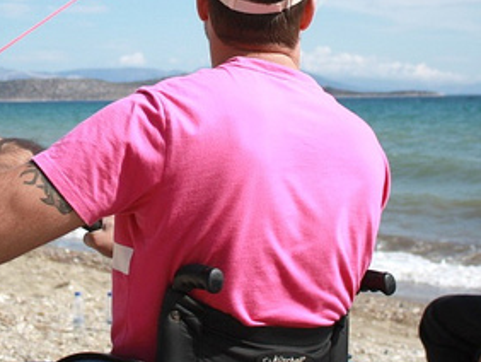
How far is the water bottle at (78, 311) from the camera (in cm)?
604.7
